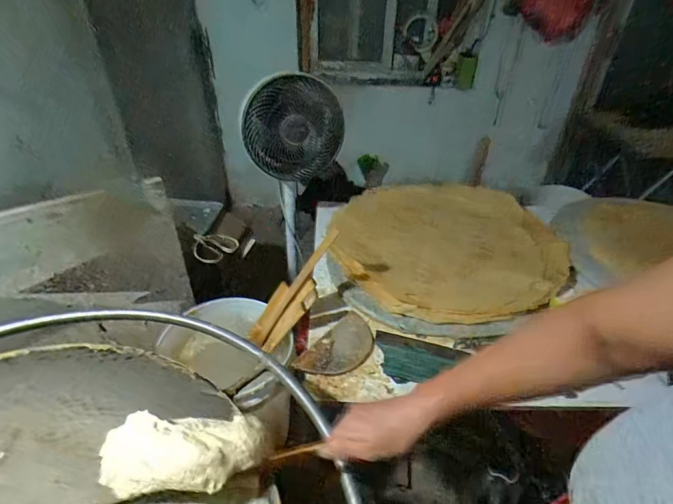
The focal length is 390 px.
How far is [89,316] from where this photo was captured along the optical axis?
2.217 ft

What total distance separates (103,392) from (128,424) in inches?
4.39

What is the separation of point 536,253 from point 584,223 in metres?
0.260

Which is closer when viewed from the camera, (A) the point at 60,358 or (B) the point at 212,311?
(A) the point at 60,358

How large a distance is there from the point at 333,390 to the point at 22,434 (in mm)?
463

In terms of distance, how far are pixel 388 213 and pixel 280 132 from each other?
41.6 cm

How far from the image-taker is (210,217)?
5.271 ft

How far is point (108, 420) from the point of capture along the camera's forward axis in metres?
0.491

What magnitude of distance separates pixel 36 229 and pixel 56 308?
180 mm

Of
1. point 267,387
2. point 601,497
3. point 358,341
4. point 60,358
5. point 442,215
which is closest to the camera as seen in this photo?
point 601,497

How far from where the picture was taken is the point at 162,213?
2.884 ft

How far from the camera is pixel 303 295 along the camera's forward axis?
84.0 cm

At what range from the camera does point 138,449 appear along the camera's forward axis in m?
0.413

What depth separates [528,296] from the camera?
933 mm

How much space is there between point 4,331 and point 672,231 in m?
1.524

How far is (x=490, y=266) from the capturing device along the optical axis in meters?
1.037

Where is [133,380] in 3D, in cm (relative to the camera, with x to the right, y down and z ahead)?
(-28.1, 17.8, 53.9)

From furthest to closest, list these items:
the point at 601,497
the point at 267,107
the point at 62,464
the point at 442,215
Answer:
the point at 442,215 → the point at 267,107 → the point at 62,464 → the point at 601,497

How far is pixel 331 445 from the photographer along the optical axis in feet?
1.427

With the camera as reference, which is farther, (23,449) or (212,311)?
(212,311)

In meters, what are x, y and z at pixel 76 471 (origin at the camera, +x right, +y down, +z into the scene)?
(-0.291, 0.246, 0.437)

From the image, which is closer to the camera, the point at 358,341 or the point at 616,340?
the point at 616,340

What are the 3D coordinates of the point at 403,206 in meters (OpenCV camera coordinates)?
(0.216, -0.147, 1.266)
